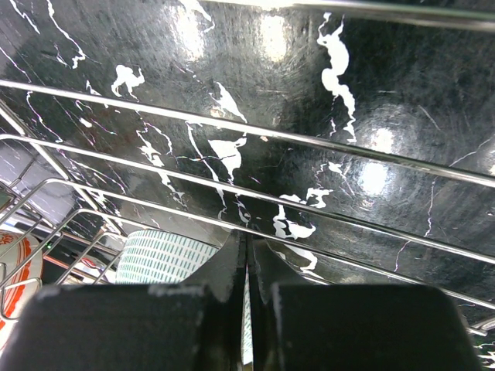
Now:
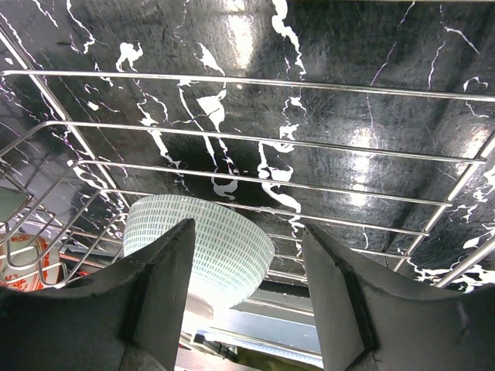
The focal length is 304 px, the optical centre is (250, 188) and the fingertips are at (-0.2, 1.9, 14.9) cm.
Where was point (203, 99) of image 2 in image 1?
[216, 142]
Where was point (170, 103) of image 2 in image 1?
[176, 138]
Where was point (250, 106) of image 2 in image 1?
[274, 160]
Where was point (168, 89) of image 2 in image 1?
[175, 124]
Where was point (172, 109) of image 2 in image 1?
[178, 144]
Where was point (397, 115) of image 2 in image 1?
[468, 207]
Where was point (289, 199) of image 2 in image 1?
[305, 251]
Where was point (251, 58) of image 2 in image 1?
[285, 111]
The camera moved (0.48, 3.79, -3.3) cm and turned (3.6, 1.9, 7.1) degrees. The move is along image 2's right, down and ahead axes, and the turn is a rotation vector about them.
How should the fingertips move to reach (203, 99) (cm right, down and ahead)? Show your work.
Same point in image 1: (216, 142)
Lens distortion: small
Without the rotation = (216, 142) rotated by (-3.6, -1.9, -7.1) degrees = (202, 166)
Disparity in y = 166 − 99 = 67 px
Pixels from centre = 166 − 188 = -22 px
Depth = (focal length × move down − pixels from centre × move ahead) / disparity = (304 × 3.79 − (-22) × (-3.3)) / 67 = (1152.16 − 72.6) / 67 = 1079.56 / 67 = 16.1 cm
Right of the camera = (x − centre x) × depth / focal length = (203 − 250) × 16.1 / 304 = -2.5 cm
Down from the camera = (y − centre y) × depth / focal length = (99 − 188) × 16.1 / 304 = -4.7 cm
Offset = (right, down, depth) − fingertips = (-2.5, -4.7, 16.1) − (-0.2, 1.9, 14.9) = (-2.3, -6.6, 1.2) cm
Would the fingertips close on that exact spot? no
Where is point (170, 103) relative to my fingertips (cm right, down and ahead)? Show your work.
Same point in image 1: (176, 138)
Lens distortion: small
Without the rotation = (176, 138) rotated by (-3.6, -1.9, -7.1) degrees = (161, 167)
Disparity in y = 167 − 103 = 64 px
Pixels from centre = 167 − 188 = -21 px
Depth = (focal length × move down − pixels from centre × move ahead) / disparity = (304 × 3.79 − (-21) × (-3.3)) / 64 = (1152.16 − 69.3) / 64 = 1082.86 / 64 = 16.9 cm
Right of the camera = (x − centre x) × depth / focal length = (170 − 250) × 16.9 / 304 = -4.4 cm
Down from the camera = (y − centre y) × depth / focal length = (103 − 188) × 16.9 / 304 = -4.7 cm
Offset = (right, down, depth) − fingertips = (-4.4, -4.7, 16.9) − (-0.2, 1.9, 14.9) = (-4.2, -6.6, 2.0) cm
Would the fingertips close on that exact spot? no
